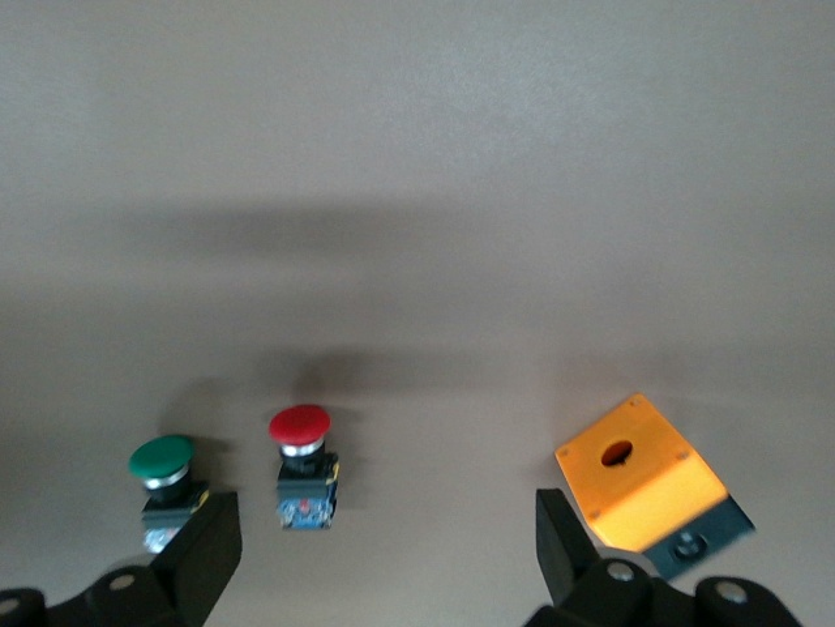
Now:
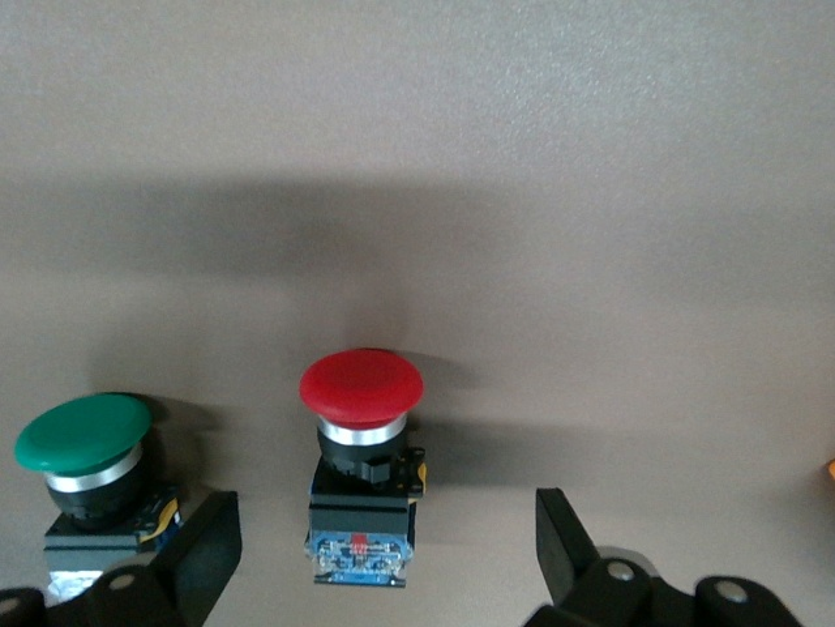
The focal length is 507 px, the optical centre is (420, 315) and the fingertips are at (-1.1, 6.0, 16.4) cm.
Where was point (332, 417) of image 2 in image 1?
[285, 442]
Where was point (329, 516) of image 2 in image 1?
[286, 492]
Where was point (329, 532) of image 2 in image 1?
[288, 500]
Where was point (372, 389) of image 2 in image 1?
[304, 426]
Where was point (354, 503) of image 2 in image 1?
[298, 484]
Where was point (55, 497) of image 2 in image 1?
[147, 490]
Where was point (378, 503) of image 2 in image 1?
[310, 483]
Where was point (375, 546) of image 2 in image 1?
[312, 506]
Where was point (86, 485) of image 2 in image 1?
[162, 484]
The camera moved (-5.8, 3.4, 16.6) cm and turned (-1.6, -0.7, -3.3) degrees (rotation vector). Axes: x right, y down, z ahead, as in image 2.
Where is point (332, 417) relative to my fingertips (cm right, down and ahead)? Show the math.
Match in image 1: (285, 442)
Lens distortion: small
With the camera's turn undone = (285, 442) rotated by (1.6, 0.7, 3.3) degrees = (286, 419)
Disparity in x = 286 - 332 = -46 px
Pixels from centre = 286 - 420 = -134 px
Depth = (focal length × move right - pixels from centre × move ahead) / disparity = (507 × (-5.8) - (-134) × 16.6) / (-46) = (-2940.6 - (-2224.4)) / (-46) = -716.2 / (-46) = 15.6 cm
Right of the camera = (x - centre x) × depth / focal length = (332 - 420) × 15.6 / 507 = -2.7 cm
Down from the camera = (y - centre y) × depth / focal length = (417 - 315) × 15.6 / 507 = 3.1 cm
From the fingertips = (right, down, depth) - fingertips = (-2.7, 3.1, 15.6) - (-1.1, 6.0, 16.4) = (-1.6, -2.9, -0.8) cm
Would closing now pinch that exact spot? no
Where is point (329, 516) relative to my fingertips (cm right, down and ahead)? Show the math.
Match in image 1: (286, 492)
Lens distortion: small
With the camera's turn undone = (286, 492) rotated by (1.6, 0.7, 3.3) degrees = (284, 468)
Disparity in y = 468 - 516 = -48 px
Pixels from centre = 468 - 315 = 153 px
Depth = (focal length × move down - pixels from centre × move ahead) / disparity = (507 × 3.4 - 153 × 16.6) / (-48) = (1723.8 - 2539.8) / (-48) = -816 / (-48) = 17.0 cm
Right of the camera = (x - centre x) × depth / focal length = (329 - 420) × 17.0 / 507 = -3.1 cm
Down from the camera = (y - centre y) × depth / focal length = (516 - 315) × 17.0 / 507 = 6.7 cm
From the fingertips = (right, down, depth) - fingertips = (-3.1, 6.7, 17.0) - (-1.1, 6.0, 16.4) = (-2.0, 0.7, 0.6) cm
Would closing now pinch that exact spot? maybe
